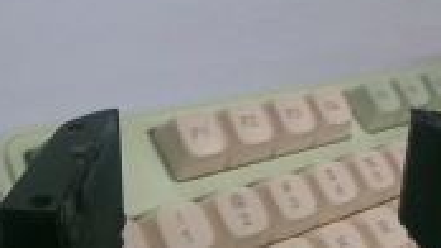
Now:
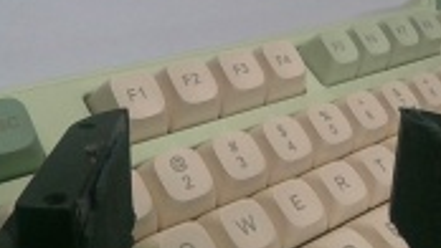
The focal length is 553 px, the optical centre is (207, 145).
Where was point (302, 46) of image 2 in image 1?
[349, 94]
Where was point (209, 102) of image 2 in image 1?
[265, 143]
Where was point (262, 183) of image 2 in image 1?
[311, 223]
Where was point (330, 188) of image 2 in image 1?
[374, 232]
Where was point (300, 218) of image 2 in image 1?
out of view
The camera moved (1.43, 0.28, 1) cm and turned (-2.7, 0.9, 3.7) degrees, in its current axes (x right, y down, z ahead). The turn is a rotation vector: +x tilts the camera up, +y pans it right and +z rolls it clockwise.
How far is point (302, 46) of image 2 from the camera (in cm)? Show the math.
Match in image 1: (349, 94)
Lens distortion: small
Without the rotation = (349, 94) rotated by (2.7, -0.9, -3.7) degrees = (336, 59)
Disparity in x = 336 - 302 = 34 px
Pixels from centre = 336 - 207 = 129 px
Depth = (focal length × move right - pixels from centre × move ahead) / disparity = (553 × 1.43 - 129 × 1) / 34 = (790.79 - 129) / 34 = 661.79 / 34 = 19.5 cm
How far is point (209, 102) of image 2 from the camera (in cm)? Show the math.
Match in image 1: (265, 143)
Lens distortion: small
Without the rotation = (265, 143) rotated by (2.7, -0.9, -3.7) degrees = (255, 113)
Disparity in x = 255 - 209 = 46 px
Pixels from centre = 255 - 207 = 48 px
Depth = (focal length × move right - pixels from centre × move ahead) / disparity = (553 × 1.43 - 48 × 1) / 46 = (790.79 - 48) / 46 = 742.79 / 46 = 16.1 cm
